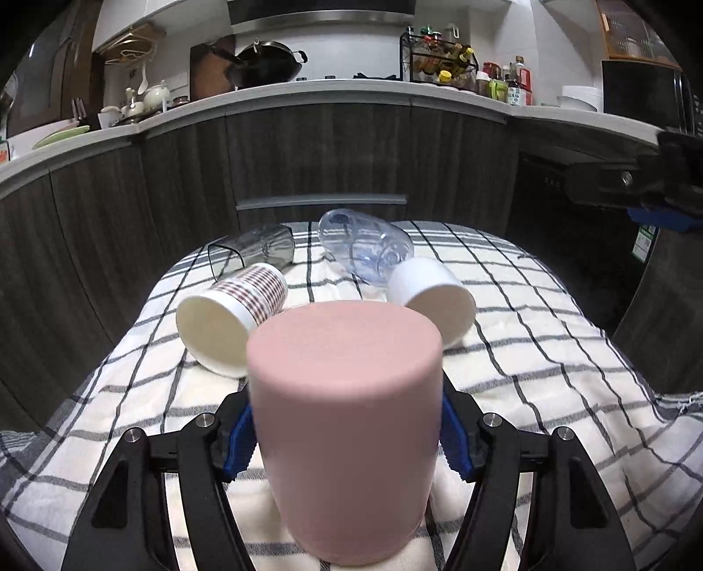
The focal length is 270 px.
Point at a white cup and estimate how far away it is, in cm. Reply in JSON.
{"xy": [433, 296], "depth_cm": 19.0}
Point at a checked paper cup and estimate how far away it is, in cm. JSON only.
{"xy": [232, 312], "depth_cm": 16.3}
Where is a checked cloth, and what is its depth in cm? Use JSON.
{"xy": [548, 382], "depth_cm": 17.7}
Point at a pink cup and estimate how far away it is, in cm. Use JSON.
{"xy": [345, 421], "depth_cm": 5.9}
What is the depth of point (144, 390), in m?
0.171
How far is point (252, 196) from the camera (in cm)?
84.2
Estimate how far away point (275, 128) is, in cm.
71.2
